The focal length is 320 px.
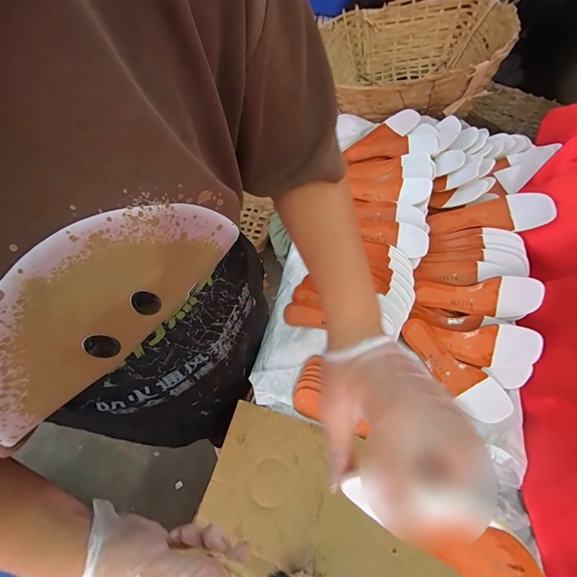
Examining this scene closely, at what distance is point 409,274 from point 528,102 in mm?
1597

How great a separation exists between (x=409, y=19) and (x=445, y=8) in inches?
4.70

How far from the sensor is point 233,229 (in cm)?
25.7

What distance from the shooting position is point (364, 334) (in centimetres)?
25.6

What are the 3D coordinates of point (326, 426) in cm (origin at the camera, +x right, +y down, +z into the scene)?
(3.0, 10.7, 24.7)

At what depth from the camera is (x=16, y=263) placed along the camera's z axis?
167mm

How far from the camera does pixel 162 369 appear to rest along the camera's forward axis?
1.112ft

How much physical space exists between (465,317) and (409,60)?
1091 millimetres

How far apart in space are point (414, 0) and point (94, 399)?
1569mm

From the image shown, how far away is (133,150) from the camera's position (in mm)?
175

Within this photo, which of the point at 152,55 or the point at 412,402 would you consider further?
the point at 412,402

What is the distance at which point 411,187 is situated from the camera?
31.65 inches

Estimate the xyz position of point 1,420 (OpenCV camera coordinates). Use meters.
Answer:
(-0.171, 0.078, 0.188)

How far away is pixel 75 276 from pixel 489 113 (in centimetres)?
223.0

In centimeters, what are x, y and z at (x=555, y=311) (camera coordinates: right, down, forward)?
(47.0, 4.1, 55.8)

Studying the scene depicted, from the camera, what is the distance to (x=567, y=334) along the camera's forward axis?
1.742 feet

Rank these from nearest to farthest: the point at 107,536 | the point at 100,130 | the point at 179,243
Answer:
the point at 100,130 < the point at 179,243 < the point at 107,536

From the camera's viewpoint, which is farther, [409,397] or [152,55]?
[409,397]

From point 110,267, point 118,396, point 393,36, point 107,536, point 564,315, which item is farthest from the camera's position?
point 393,36

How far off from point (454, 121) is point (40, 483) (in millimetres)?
1083

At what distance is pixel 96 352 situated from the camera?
0.675ft

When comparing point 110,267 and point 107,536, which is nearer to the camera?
point 110,267

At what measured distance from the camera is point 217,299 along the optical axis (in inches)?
14.33
